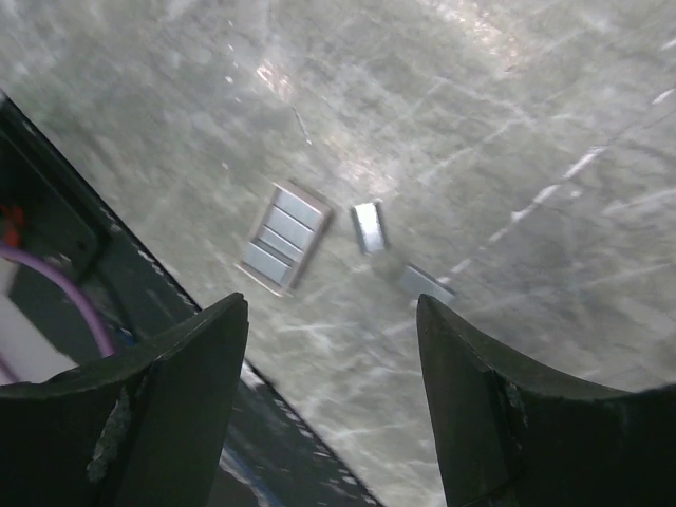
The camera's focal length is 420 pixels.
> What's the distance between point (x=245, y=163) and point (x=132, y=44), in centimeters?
about 9.3 centimeters
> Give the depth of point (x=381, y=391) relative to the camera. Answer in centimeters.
about 23.0 centimeters
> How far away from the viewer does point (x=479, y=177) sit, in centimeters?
about 18.6 centimeters
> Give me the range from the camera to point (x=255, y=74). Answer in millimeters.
about 208 millimeters
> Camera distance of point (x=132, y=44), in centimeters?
about 22.8 centimeters
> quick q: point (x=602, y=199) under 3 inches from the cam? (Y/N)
N
